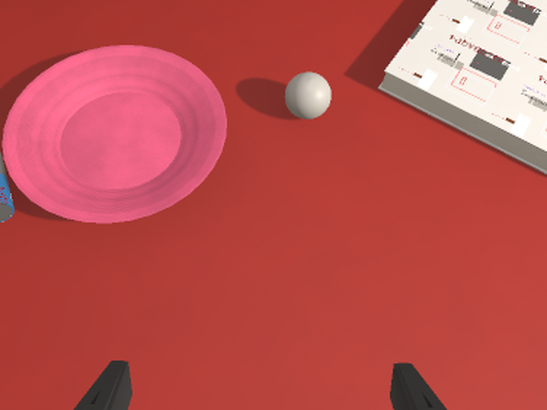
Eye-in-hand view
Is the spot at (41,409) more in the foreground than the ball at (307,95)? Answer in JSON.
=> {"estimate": true}
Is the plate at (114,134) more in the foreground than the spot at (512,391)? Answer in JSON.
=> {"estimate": false}
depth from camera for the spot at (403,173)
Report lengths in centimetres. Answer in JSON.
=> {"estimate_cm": 38.3}
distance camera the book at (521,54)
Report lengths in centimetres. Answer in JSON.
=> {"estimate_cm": 42.2}
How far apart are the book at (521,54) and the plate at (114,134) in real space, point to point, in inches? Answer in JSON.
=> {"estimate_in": 13.2}
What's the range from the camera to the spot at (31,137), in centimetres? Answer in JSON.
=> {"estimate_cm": 36.0}
